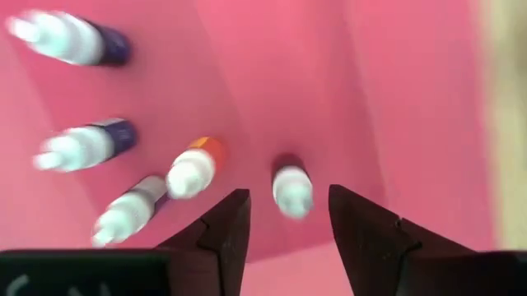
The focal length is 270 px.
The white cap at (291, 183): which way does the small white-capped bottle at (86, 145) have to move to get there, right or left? Right
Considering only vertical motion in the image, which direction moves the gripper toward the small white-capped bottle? Up
